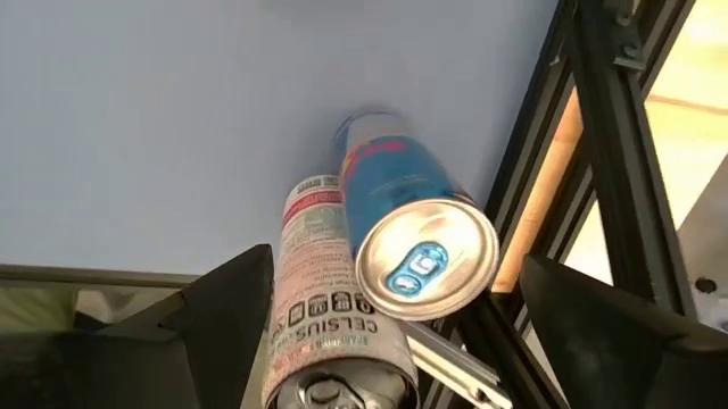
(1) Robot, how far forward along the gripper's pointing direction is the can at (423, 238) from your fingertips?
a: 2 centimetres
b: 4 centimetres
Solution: a
